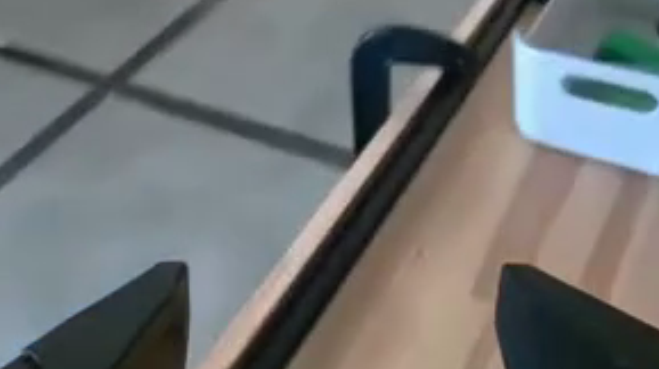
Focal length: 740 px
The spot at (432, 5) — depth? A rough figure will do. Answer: Maybe 242cm.
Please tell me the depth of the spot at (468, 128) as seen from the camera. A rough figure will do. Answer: Depth: 55cm.
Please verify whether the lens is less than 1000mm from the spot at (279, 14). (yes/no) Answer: No
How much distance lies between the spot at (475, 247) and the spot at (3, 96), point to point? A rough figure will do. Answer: It comes to 212cm.
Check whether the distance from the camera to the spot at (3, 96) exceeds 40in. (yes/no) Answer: Yes
